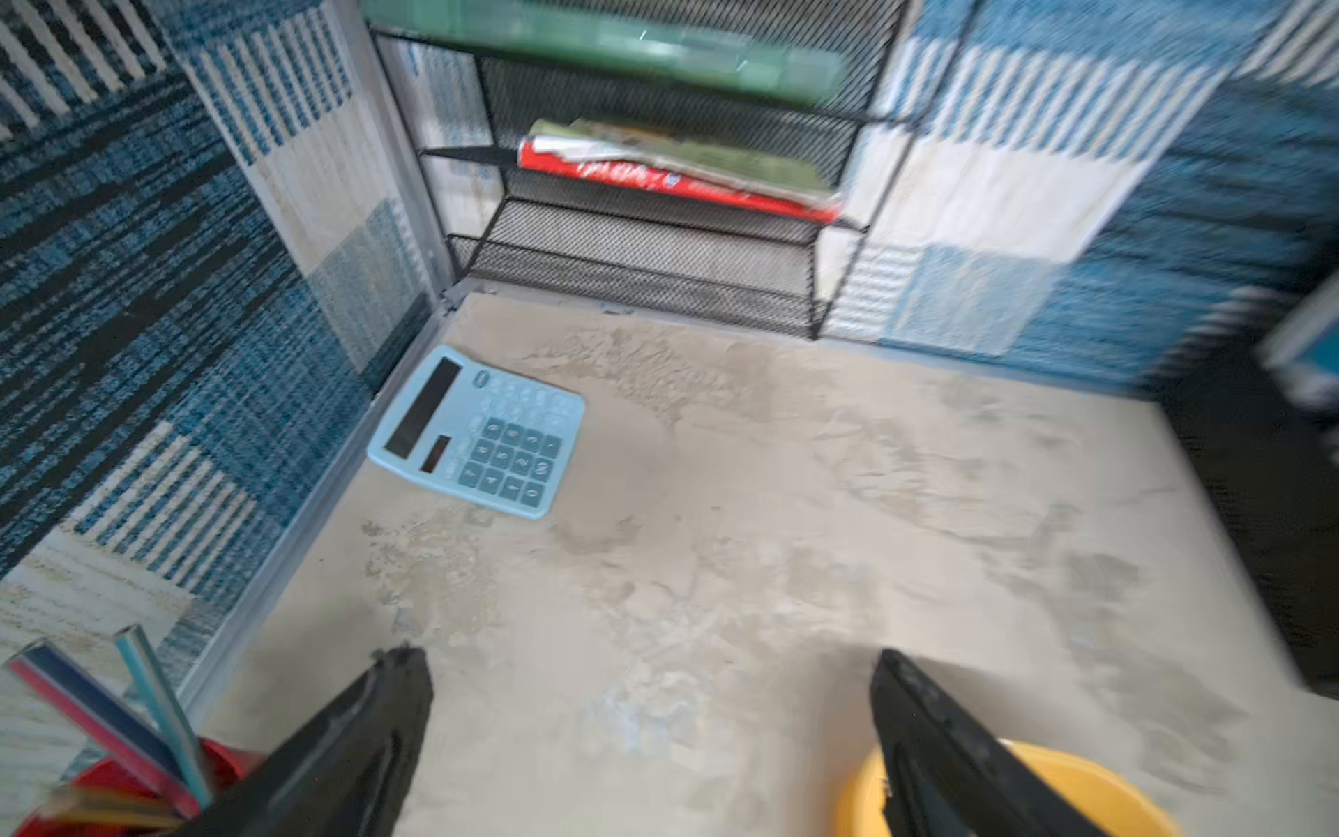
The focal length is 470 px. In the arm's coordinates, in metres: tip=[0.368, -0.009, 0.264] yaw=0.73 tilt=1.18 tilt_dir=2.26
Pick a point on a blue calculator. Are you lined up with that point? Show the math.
Blue calculator: pixel (483, 434)
Going straight down, the gripper lands at: (620, 781)
Error right in the image ≈ -0.126 m
Error up in the image ≈ 0.225 m
Image right, in the arm's axes = (cos(yaw), sin(yaw)) = (cos(0.73), sin(0.73)) = (0.745, 0.667)
Image up, in the arm's axes = (-sin(yaw), cos(yaw)) = (-0.667, 0.745)
Move = error right · image right + error up · image up = -0.126 · (0.745, 0.667) + 0.225 · (-0.667, 0.745) = (-0.244, 0.084) m
Goal = tip + move = (0.368, -0.009) + (-0.244, 0.084) = (0.124, 0.075) m
Distance to move = √((-0.244)² + 0.084²) = 0.258 m
Lined up (within 0.02 m)? 0.258 ≥ 0.02, so no
